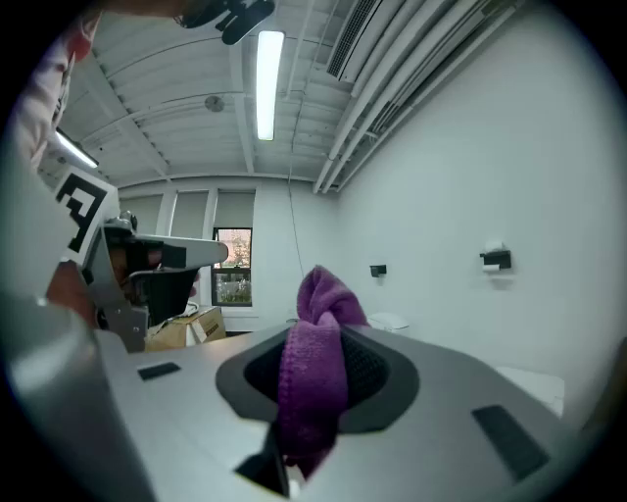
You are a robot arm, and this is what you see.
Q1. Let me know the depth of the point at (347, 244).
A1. 2.41 m.

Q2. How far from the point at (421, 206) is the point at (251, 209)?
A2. 2.58 m.

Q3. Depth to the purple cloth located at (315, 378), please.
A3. 0.06 m.

